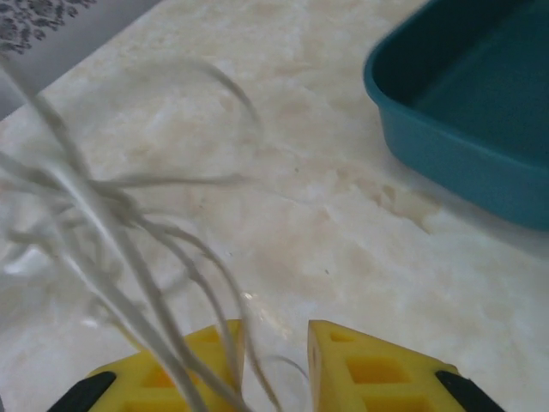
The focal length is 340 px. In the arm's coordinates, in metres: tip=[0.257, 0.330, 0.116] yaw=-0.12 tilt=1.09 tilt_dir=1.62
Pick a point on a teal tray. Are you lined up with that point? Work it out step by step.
Teal tray: at (456, 81)
Spot straight below the gripper: (336, 388)
Offset right in the image ≈ 0.118 m
Offset up in the image ≈ 0.208 m
Image right, in the arm's axes = (cos(yaw), sin(yaw)) = (cos(-0.12), sin(-0.12)) = (0.993, -0.120)
Image up, in the arm's axes = (-sin(yaw), cos(yaw)) = (0.120, 0.993)
Move = offset right · image right + offset up · image up = 0.118 · (0.993, -0.120) + 0.208 · (0.120, 0.993) = (0.142, 0.192) m
New position = tip + move = (0.257, 0.330) + (0.142, 0.192) = (0.399, 0.522) m
Length of the move = √(0.142² + 0.192²) = 0.239 m
Lined up (within 0.02 m)? 0.239 ≥ 0.02, so no
